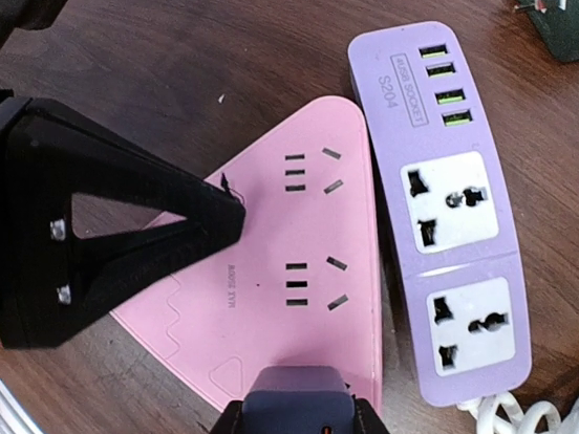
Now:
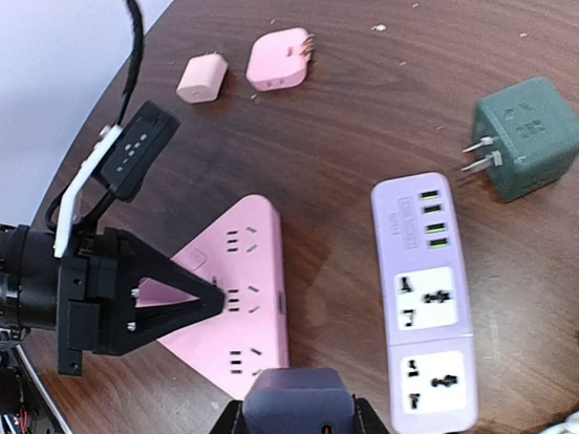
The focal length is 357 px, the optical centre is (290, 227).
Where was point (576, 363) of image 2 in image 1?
out of view
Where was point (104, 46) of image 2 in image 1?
out of view
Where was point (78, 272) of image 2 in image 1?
moved
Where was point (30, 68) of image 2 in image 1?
out of view
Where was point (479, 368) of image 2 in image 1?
[533, 274]
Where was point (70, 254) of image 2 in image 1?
moved
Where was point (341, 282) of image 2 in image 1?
hidden
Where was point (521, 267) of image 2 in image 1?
out of view
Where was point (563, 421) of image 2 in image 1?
out of view
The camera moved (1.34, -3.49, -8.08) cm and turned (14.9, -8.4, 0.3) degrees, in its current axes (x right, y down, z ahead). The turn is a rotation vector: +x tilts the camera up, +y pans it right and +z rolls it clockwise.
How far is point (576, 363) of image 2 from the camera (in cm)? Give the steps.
Same point in image 1: out of view, so can't triangulate
Depth by eye ≈ 16.7 cm
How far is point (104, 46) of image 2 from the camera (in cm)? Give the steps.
Same point in image 1: out of view, so can't triangulate
Depth by eye ≈ 43.6 cm
